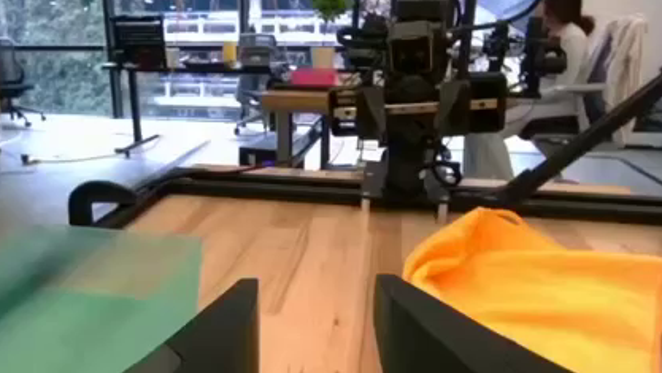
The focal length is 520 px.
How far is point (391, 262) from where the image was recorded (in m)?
0.586

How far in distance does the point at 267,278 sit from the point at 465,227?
0.673 feet

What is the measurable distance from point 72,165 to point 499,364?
463.9 cm

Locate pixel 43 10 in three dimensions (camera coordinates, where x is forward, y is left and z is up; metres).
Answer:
(4.956, 2.913, 1.796)

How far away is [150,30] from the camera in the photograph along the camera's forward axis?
4.484 meters

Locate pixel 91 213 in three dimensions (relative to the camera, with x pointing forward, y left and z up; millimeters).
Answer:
(690, 339, -38)

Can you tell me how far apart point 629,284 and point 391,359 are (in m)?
0.476

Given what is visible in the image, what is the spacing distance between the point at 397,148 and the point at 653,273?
1.136 feet

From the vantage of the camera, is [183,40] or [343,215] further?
[183,40]

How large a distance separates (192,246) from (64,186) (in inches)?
145.22

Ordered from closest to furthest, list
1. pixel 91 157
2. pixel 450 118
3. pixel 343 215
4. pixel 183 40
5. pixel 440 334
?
pixel 440 334 → pixel 450 118 → pixel 343 215 → pixel 91 157 → pixel 183 40

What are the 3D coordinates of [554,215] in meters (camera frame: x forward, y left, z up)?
(0.758, -0.309, -0.041)

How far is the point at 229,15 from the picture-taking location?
16.041 feet

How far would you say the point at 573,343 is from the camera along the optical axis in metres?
0.436

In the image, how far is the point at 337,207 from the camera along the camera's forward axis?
76.6 cm

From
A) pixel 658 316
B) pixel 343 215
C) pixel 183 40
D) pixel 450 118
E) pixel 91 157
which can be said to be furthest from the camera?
pixel 183 40

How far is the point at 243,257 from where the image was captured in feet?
1.908

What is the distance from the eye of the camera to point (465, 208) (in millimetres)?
773

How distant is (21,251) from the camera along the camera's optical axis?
1.500ft

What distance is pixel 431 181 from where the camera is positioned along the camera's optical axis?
0.778m

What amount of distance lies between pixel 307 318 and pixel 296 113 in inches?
74.69

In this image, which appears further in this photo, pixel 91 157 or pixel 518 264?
pixel 91 157
